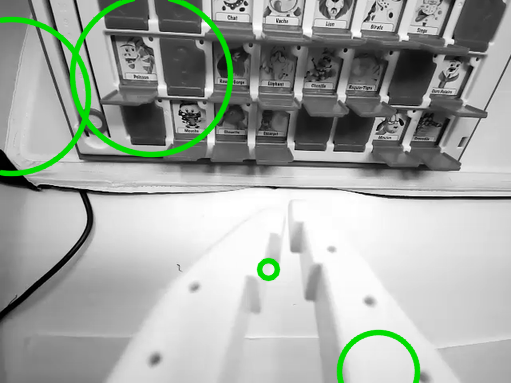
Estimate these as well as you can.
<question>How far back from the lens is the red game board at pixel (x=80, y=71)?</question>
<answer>~18.6 cm</answer>
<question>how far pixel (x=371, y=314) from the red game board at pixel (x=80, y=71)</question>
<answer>~21.7 cm</answer>
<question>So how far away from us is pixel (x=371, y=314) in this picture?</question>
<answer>~5.6 cm</answer>
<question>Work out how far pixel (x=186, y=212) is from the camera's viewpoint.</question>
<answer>~24.0 cm</answer>
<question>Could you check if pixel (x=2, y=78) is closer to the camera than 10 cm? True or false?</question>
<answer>False</answer>
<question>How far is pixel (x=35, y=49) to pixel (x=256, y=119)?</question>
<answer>~21.4 cm</answer>
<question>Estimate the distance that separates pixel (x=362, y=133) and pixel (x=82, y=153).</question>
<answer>~22.2 cm</answer>
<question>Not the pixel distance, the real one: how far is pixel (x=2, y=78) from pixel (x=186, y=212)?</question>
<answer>~18.9 cm</answer>
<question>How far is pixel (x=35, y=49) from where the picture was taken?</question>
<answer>~24.7 cm</answer>
